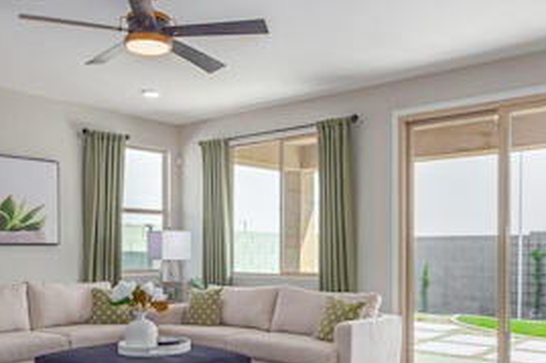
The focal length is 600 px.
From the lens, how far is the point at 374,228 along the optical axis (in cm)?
566

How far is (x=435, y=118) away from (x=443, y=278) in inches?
56.2

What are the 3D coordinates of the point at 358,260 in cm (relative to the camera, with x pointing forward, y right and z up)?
(571, 80, -77)

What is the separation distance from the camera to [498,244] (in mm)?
5059

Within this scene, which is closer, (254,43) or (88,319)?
(254,43)

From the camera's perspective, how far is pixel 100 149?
634 centimetres

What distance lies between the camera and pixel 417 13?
4128mm

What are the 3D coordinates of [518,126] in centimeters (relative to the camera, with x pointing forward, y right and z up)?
(516, 200, 42)

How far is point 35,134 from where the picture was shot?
19.4ft

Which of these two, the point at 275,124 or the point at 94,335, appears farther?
the point at 275,124

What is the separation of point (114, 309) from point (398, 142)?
305cm

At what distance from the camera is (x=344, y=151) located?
5.82m

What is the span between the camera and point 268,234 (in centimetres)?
659

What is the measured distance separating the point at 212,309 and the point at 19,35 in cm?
291

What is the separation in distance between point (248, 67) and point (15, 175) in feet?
8.10

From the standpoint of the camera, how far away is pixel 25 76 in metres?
5.33

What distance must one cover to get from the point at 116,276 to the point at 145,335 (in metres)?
2.44

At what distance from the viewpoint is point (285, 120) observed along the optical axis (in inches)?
253

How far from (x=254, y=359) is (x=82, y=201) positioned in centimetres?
267

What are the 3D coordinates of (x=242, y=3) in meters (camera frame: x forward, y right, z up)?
(3.89, -0.20, 1.09)

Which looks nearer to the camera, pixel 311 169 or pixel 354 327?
pixel 354 327

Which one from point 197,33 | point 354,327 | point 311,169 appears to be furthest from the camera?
point 311,169

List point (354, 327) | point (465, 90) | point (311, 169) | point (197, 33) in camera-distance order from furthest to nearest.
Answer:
point (311, 169)
point (465, 90)
point (354, 327)
point (197, 33)
